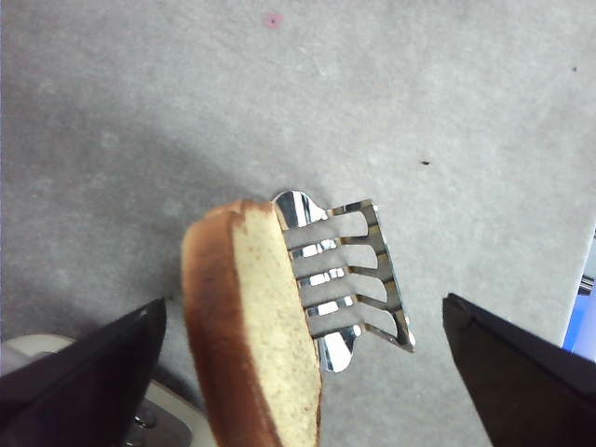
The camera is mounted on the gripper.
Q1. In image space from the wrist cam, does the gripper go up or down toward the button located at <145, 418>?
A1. Down.

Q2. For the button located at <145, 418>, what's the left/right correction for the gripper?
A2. 3.2 inches to the left.

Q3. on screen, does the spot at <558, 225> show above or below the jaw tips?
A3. Above.

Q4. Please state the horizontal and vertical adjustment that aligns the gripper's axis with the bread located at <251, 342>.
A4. 0.6 inches to the left; 0.1 inches down.

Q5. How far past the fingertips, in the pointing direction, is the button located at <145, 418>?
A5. Around 2.2 inches.

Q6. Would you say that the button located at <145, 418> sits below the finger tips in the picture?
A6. Yes.

